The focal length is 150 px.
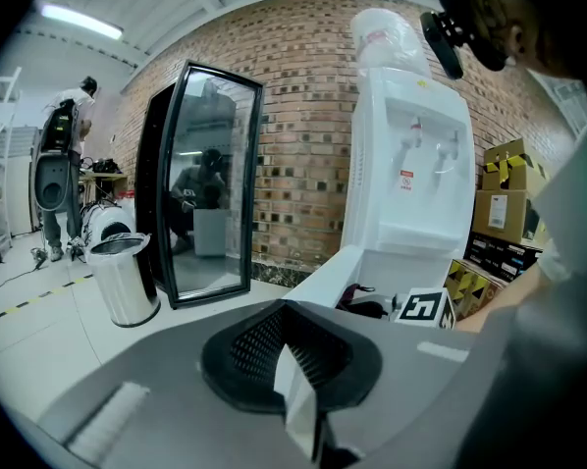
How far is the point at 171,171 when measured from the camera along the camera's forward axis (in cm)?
40.5

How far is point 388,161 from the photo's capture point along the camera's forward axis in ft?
0.890

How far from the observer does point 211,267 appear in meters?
0.622

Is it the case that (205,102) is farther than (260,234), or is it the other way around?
(260,234)

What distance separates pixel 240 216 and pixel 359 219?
492 mm

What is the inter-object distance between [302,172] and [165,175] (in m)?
0.589

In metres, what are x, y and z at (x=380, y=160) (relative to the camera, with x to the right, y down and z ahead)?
(0.183, -0.152, 0.264)

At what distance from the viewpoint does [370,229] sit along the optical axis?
0.966 feet

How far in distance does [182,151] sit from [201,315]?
0.656 m

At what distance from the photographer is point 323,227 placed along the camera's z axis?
732 mm

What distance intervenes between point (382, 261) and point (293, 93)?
0.895m

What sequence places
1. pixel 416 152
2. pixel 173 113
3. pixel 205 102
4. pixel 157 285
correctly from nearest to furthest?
pixel 416 152 < pixel 173 113 < pixel 205 102 < pixel 157 285

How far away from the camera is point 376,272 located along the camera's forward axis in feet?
1.077

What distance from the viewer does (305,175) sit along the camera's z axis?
27.45 inches

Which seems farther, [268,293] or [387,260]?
[268,293]

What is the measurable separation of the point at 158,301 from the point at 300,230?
770 mm

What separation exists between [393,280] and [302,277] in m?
0.527

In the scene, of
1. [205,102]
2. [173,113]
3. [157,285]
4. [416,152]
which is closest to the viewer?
[416,152]

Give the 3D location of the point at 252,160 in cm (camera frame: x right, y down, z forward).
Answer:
(-17.1, -31.4, 57.0)

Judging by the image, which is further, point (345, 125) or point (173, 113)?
point (345, 125)

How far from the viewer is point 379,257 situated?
320 mm

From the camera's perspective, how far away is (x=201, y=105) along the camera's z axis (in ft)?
1.306

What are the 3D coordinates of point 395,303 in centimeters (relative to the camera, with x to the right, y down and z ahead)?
(17.7, 12.2, 22.0)
